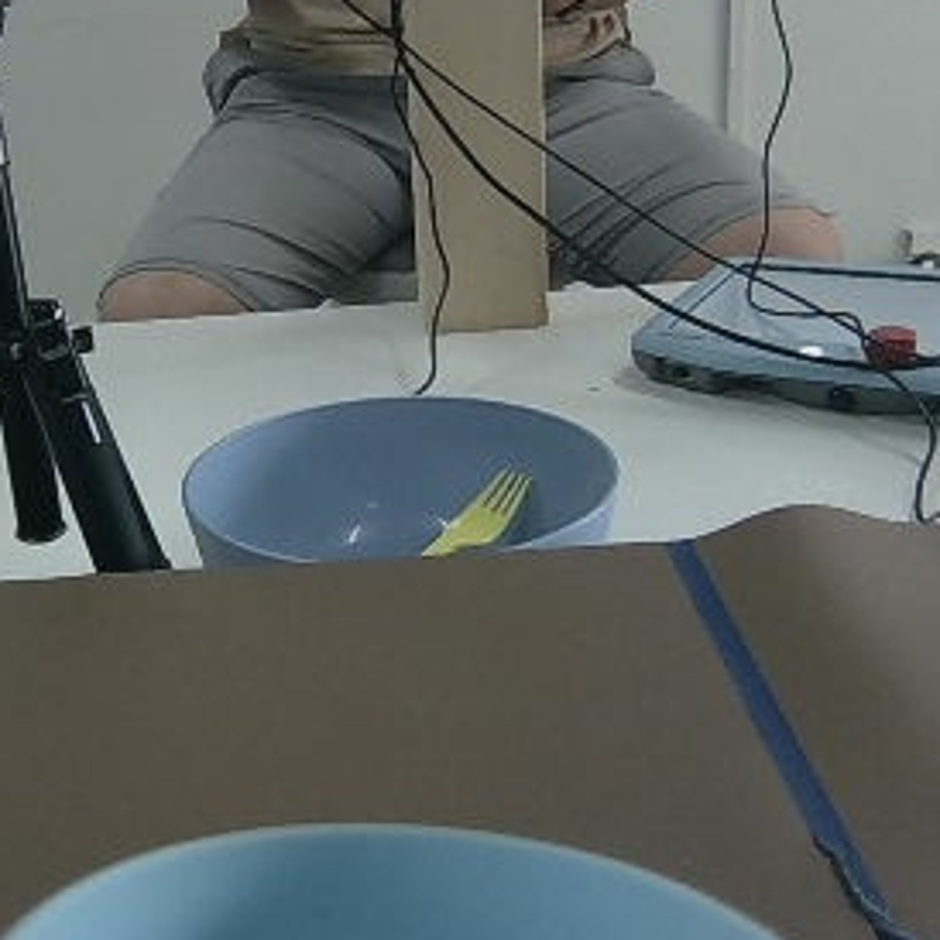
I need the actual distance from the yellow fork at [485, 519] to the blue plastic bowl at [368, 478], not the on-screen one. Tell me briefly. Estimated: 62 millimetres.
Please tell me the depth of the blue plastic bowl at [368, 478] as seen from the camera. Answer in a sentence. It's about 798 millimetres away.
